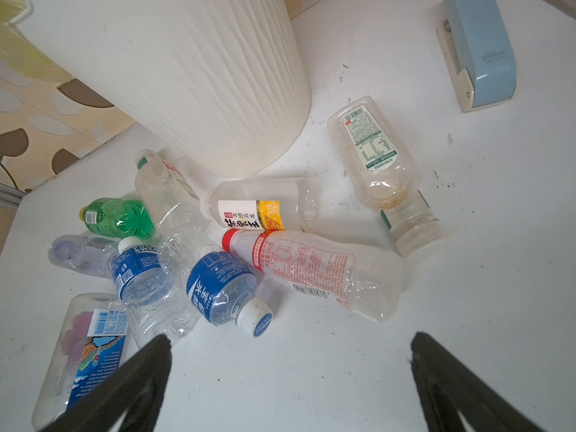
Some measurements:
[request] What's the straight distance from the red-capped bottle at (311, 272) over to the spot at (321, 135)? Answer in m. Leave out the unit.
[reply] 0.20
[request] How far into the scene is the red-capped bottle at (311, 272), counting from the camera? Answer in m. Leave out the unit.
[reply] 0.21
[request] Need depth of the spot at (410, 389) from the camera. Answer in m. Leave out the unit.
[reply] 0.20
